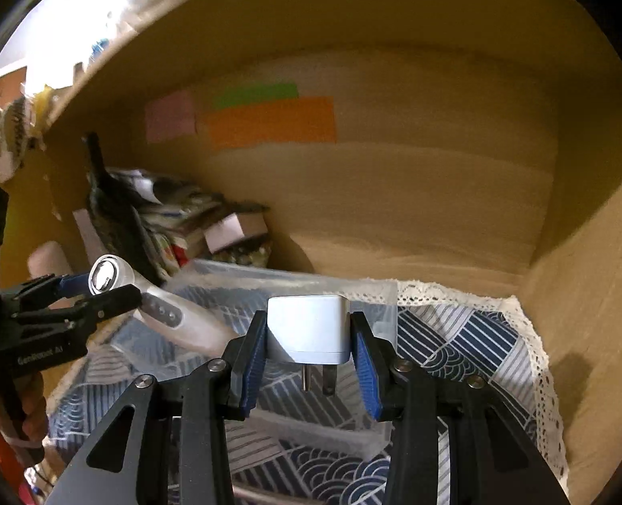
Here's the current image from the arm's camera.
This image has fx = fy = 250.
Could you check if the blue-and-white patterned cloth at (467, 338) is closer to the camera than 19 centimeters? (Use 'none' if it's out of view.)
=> no
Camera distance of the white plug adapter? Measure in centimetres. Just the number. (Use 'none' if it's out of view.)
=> 10.1
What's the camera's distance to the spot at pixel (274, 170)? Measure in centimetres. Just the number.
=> 35.3
